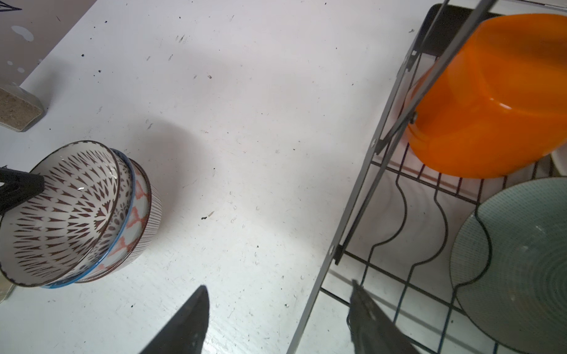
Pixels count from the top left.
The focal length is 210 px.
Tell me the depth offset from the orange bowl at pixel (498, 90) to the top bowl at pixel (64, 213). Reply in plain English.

The top bowl at pixel (64, 213) is farther by 70 millimeters.

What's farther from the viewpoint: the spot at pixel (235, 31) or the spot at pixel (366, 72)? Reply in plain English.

The spot at pixel (235, 31).

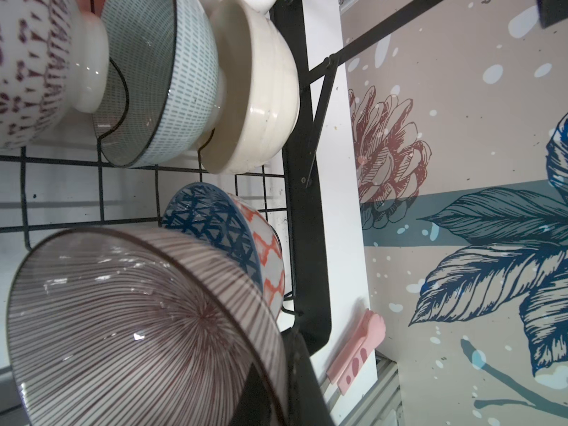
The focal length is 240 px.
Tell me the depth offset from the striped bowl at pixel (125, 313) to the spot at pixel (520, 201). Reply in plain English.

The spot at pixel (520, 201) is farther by 217 millimeters.

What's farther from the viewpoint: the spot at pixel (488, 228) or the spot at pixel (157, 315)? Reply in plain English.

The spot at pixel (488, 228).

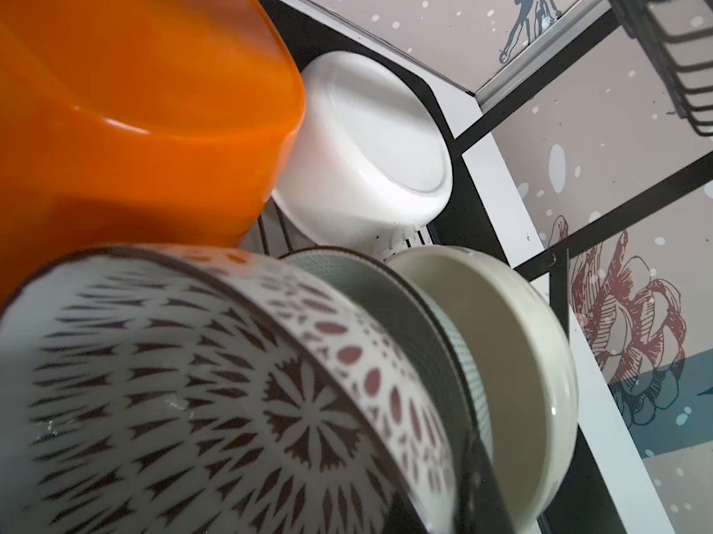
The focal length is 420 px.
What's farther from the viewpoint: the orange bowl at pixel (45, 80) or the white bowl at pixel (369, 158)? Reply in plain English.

The white bowl.

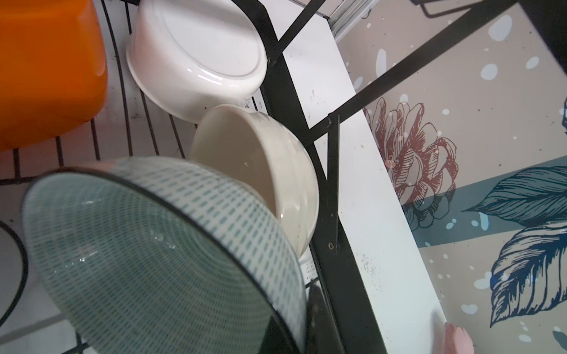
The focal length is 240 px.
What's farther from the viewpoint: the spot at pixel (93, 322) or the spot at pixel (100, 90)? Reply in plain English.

The spot at pixel (100, 90).

